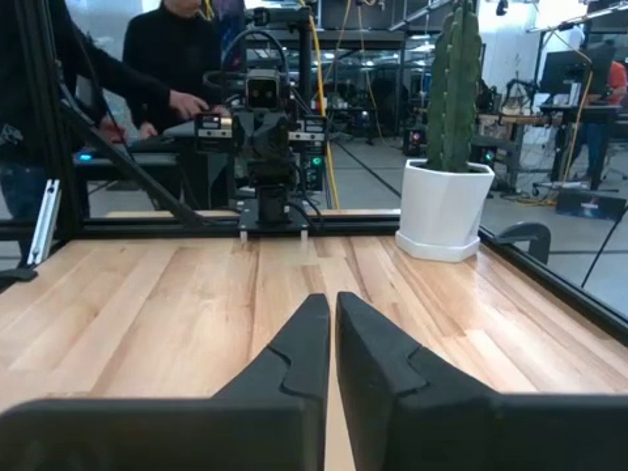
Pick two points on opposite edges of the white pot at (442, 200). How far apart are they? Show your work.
True size ~ 13.4 cm
Edges: (438, 259), (449, 173)
Apparent size = sqrt((449 - 438)**2 + (259 - 173)**2) = 87 px
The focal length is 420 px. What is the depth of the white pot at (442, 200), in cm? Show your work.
Depth = focal length * true size / apparent size = 420 * 13.4 / 87 = 64.7 cm
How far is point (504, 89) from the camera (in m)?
5.319
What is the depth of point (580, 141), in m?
4.363
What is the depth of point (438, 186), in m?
0.616
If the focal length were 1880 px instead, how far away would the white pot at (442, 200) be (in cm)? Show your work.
Depth = focal length * true size / apparent size = 1880 * 13.4 / 87 = 289.6 cm
